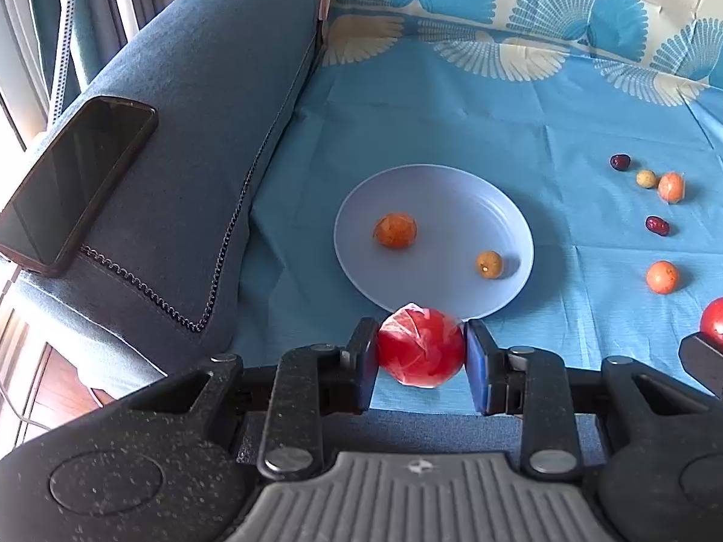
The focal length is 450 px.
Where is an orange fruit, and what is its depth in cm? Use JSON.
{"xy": [663, 273], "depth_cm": 43.9}
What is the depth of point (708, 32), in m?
0.69
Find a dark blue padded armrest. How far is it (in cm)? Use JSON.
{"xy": [223, 60], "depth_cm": 41.1}
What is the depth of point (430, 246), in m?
0.45
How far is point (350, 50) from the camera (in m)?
0.70
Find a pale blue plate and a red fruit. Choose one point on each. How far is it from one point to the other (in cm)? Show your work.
Pale blue plate: pixel (461, 216), depth ≈ 48.1 cm
Red fruit: pixel (421, 346), depth ≈ 12.9 cm
Offset in the image plane ≈ 5.7 cm
Depth offset = 48.1 - 12.9 = 35.2 cm
Total distance = sqrt(offset in the image plane^2 + depth offset^2) = sqrt(5.7^2 + 35.2^2) = 35.7 cm
